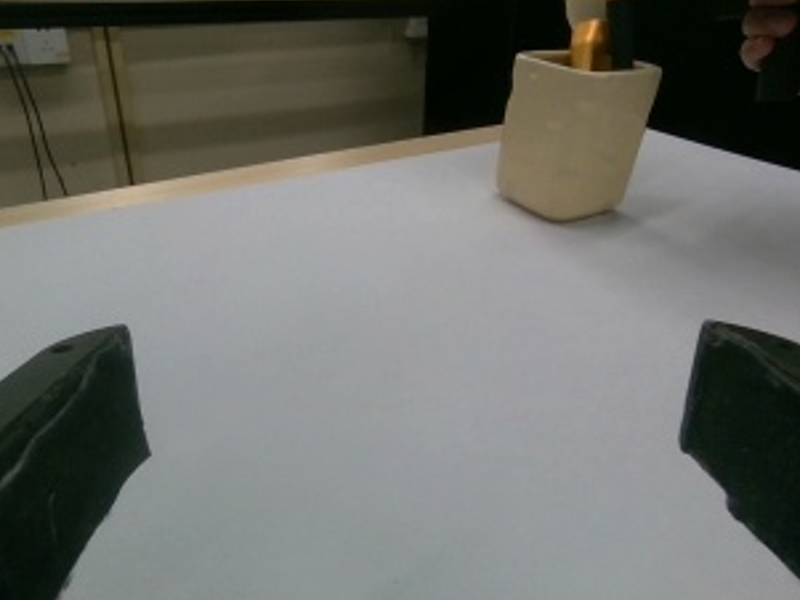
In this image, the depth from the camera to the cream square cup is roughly 38.3 centimeters.
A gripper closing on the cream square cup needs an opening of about 9.5 centimeters.
